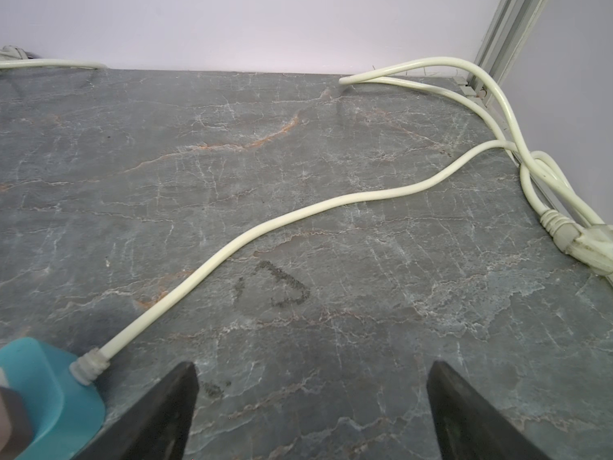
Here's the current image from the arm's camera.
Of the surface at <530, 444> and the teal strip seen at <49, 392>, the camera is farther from the teal strip seen at <49, 392>.
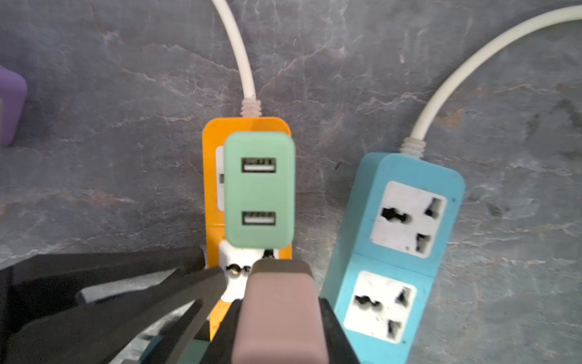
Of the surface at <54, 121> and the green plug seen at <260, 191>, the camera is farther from the surface at <54, 121>.
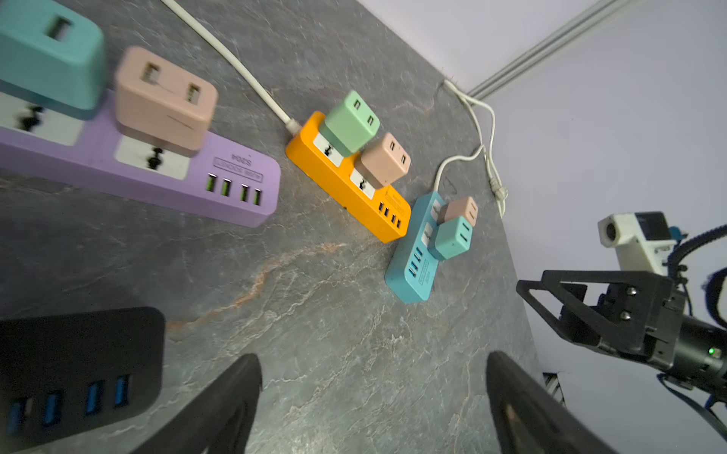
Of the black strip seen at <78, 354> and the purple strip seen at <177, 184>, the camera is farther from the purple strip.
